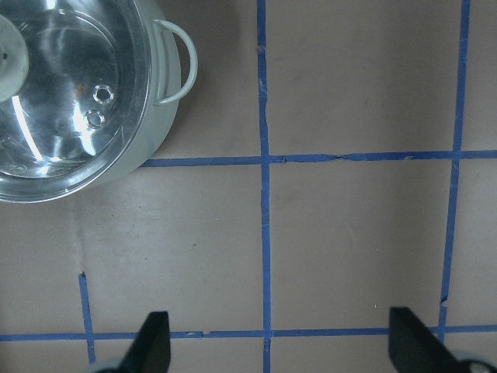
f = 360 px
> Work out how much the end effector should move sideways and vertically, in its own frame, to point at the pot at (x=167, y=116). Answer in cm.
To line the gripper up with the pot at (x=167, y=116) in its own frame, it should move 9.9 centimeters to the left and 11.0 centimeters up.
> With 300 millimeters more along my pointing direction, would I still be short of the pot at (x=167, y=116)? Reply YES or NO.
NO
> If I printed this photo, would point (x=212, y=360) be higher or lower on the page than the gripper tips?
Point (x=212, y=360) is lower in the photo.
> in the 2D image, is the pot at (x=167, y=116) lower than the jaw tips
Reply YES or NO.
NO.
